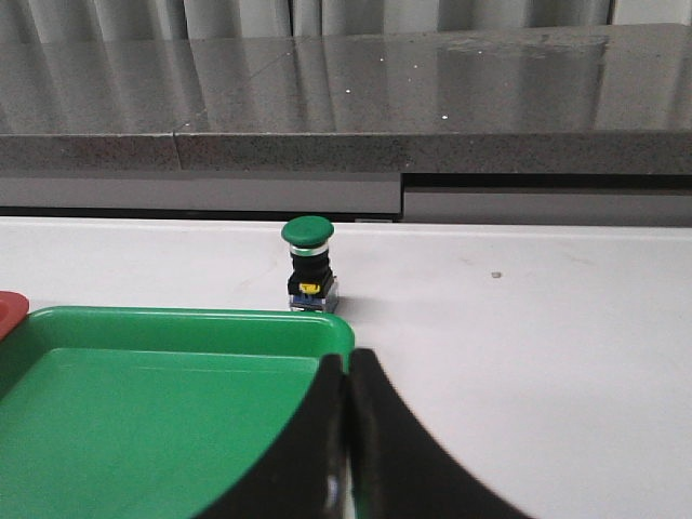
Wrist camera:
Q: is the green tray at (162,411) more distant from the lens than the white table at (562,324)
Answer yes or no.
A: no
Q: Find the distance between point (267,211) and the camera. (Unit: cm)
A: approx. 57.8cm
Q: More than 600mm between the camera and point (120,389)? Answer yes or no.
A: no
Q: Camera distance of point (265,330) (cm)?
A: approx. 37.8cm
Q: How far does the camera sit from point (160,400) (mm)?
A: approx. 349mm
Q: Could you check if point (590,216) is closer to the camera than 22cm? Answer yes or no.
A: no
